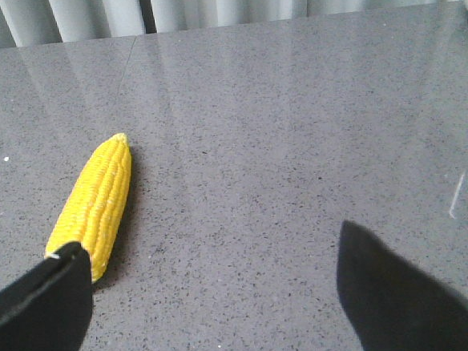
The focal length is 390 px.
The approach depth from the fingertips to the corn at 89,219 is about 174 mm.
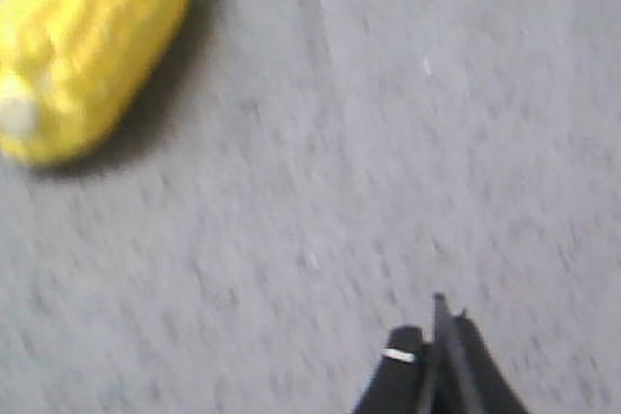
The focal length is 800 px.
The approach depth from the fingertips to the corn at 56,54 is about 140 mm.
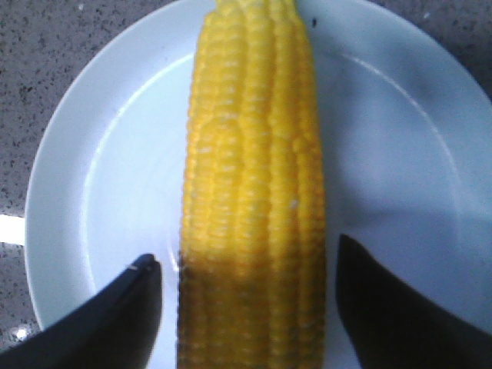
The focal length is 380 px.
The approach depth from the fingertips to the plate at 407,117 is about 34 mm.
